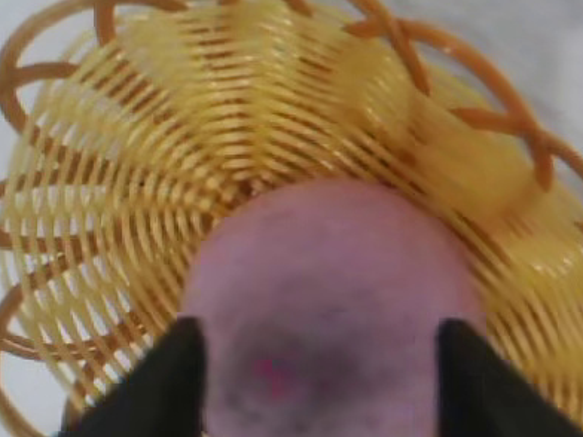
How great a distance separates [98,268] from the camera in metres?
0.191

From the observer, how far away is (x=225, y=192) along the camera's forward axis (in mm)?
178

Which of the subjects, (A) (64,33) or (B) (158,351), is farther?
(A) (64,33)

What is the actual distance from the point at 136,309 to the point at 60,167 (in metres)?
0.039

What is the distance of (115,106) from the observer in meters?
0.181

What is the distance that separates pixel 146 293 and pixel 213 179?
0.113 feet

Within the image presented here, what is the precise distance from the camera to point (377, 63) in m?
0.164

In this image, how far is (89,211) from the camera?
188mm

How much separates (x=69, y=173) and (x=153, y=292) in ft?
0.116

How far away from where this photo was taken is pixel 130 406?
9.8 cm

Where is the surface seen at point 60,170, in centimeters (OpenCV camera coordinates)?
(-5.6, -1.2, 18.8)

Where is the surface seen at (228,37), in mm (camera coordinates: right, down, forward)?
(-14, -41, 170)

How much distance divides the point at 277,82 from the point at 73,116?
5.1 centimetres

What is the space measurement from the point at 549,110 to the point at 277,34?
67 millimetres

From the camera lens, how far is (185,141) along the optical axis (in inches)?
7.01

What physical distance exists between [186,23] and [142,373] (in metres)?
0.094

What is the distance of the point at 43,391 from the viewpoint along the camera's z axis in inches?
9.48

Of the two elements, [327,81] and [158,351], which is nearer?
[158,351]

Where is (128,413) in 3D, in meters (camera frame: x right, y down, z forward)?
(-0.020, 0.024, 0.097)

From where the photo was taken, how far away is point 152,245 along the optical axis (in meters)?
0.186
